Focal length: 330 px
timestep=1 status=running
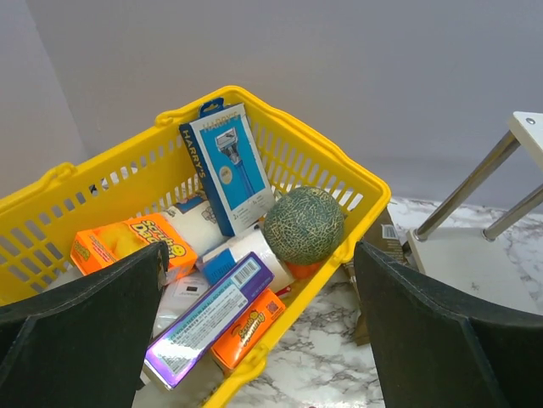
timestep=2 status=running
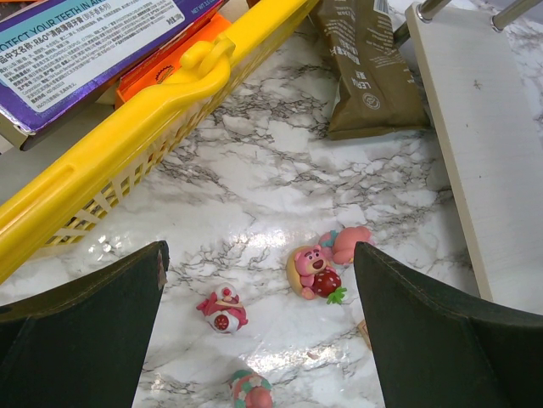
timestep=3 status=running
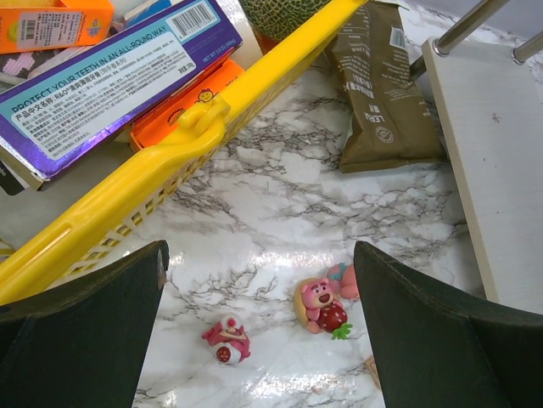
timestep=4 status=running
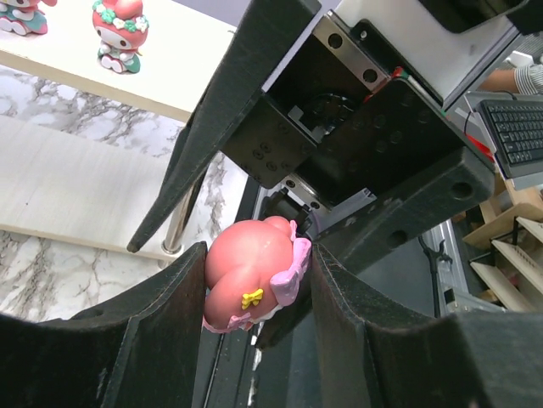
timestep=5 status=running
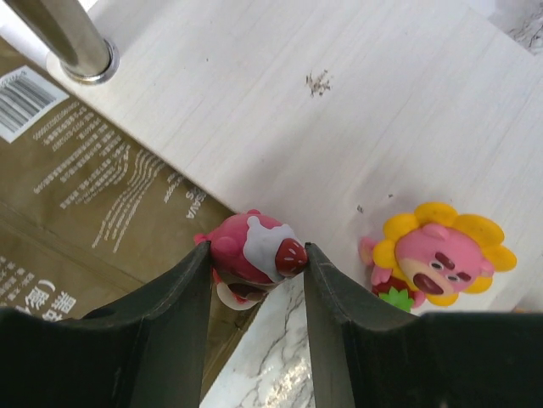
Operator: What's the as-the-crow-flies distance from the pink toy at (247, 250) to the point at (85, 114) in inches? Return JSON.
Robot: {"estimate_in": 6.5}
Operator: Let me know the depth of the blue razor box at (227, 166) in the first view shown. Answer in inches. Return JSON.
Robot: {"estimate_in": 20.8}
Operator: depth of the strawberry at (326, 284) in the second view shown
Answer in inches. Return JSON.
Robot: {"estimate_in": 13.9}
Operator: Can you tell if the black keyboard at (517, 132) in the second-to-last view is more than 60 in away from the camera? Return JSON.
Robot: {"estimate": false}
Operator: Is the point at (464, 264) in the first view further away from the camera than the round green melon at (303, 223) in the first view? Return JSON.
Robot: {"estimate": true}
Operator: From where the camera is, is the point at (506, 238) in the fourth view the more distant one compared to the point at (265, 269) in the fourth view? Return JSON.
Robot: {"estimate": true}
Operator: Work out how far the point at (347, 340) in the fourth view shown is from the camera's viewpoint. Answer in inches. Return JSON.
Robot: {"estimate_in": 2.9}
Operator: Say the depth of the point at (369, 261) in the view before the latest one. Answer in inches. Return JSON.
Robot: {"estimate_in": 5.8}
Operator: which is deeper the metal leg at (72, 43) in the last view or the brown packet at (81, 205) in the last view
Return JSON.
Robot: {"estimate": "brown packet"}
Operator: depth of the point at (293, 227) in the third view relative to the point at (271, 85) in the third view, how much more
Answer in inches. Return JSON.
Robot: {"estimate_in": 9.3}
